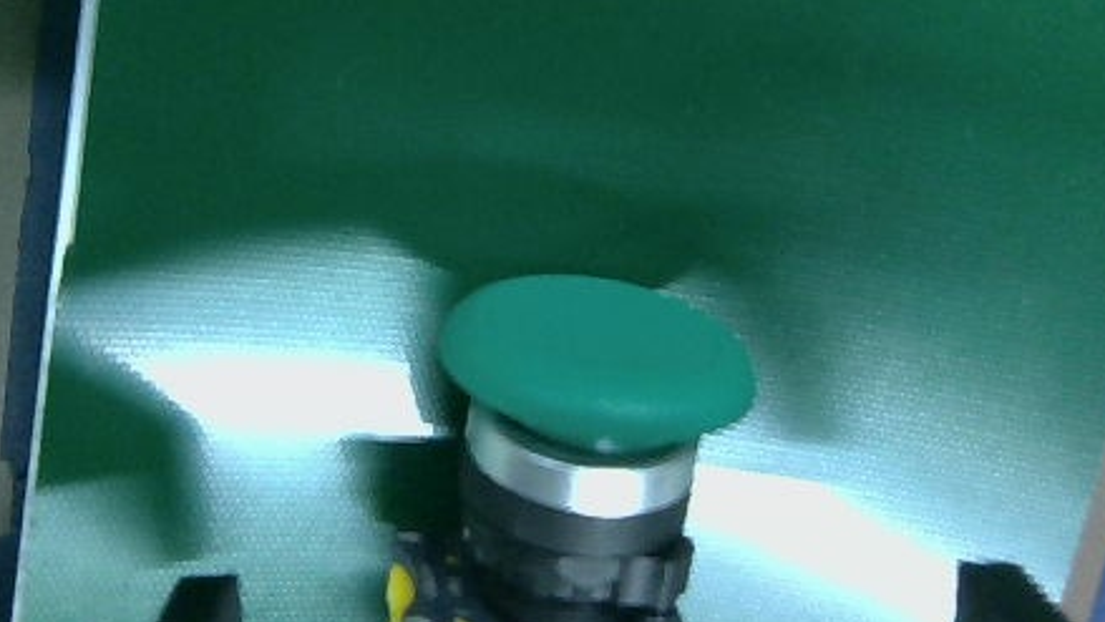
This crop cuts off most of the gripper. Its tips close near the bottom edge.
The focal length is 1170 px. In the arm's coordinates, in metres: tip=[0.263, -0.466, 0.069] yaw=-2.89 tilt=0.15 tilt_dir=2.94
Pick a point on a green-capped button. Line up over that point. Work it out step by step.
Green-capped button: pixel (602, 363)
Going straight down, the gripper lands at: (590, 598)
Error right in the picture ~ -0.001 m
Error up in the picture ~ 0.037 m
Picture right, in the arm's axes = (cos(yaw), sin(yaw)) = (cos(-2.89), sin(-2.89)) = (-0.969, -0.249)
Picture up, in the arm's axes = (-sin(yaw), cos(yaw)) = (0.249, -0.969)
Move = error right * picture right + error up * picture up = -0.001 * (-0.969, -0.249) + 0.037 * (0.249, -0.969) = (0.010, -0.036) m
Target = tip + move = (0.263, -0.466) + (0.010, -0.036) = (0.273, -0.502) m
Length of the move = sqrt(0.010**2 + (-0.036)**2) = 0.037 m
Lined up to begin with (within 0.02 m)? 0.037 >= 0.02, so no
